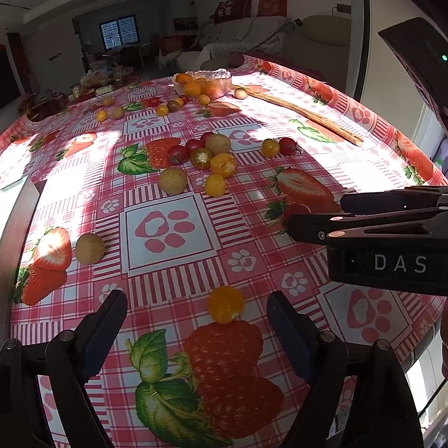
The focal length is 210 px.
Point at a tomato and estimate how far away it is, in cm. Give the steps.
Location: (223, 164)
Edges: (212, 158), (236, 170)
Apparent size = sqrt((236 - 212)^2 + (170 - 158)^2) = 27 px
Real size: about 2.5 cm
Distance from the camera = focal length * real size / apparent size = 210 * 2.5 / 27 = 19.4 cm
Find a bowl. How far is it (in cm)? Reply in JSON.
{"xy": [215, 91], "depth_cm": 33.6}
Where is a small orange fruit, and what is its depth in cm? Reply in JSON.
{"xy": [227, 302], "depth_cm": 11.8}
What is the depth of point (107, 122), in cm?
35.0
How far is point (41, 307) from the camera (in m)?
0.135
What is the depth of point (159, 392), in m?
0.098
